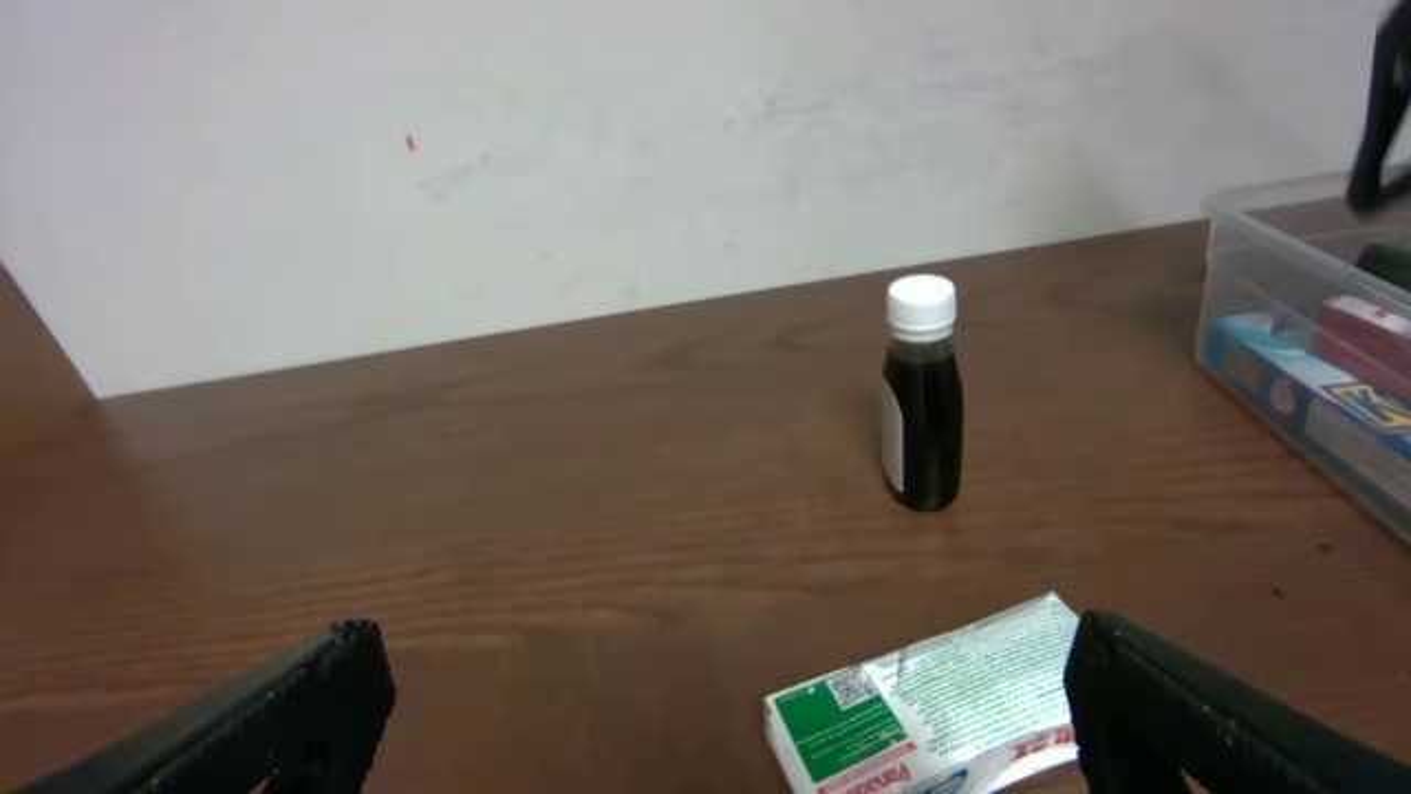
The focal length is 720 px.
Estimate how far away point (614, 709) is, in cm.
28.9
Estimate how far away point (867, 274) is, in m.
0.611
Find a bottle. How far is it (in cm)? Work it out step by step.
Pixel: (922, 404)
Edges: (882, 393), (960, 393)
Apparent size = 960 - 882 = 78 px
Physical size ~ 3.5 cm
Distance from the camera = focal length * physical size / apparent size = 720 * 3.5 / 78 = 32.3 cm
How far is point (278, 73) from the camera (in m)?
0.511
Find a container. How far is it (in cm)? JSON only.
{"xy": [1306, 320], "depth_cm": 33.8}
